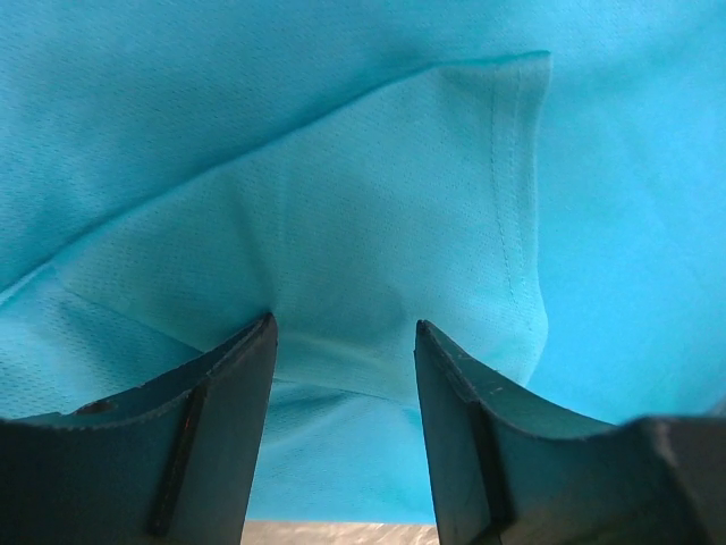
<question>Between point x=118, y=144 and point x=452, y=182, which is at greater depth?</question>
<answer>point x=452, y=182</answer>
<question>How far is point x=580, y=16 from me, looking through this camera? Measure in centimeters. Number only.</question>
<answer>13.9</answer>
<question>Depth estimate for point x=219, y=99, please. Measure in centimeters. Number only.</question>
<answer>11.4</answer>
